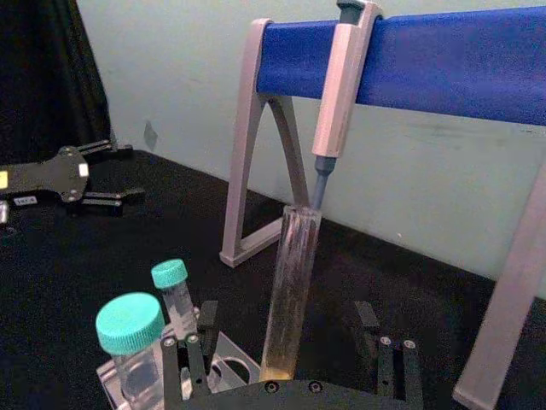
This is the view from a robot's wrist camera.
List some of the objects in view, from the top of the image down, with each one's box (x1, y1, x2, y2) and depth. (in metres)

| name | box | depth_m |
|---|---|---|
| clear plastic tube | [260, 206, 322, 381] | 0.158 |
| clear plastic tube | [161, 281, 197, 340] | 0.223 |
| clear plastic tube | [113, 346, 163, 410] | 0.189 |

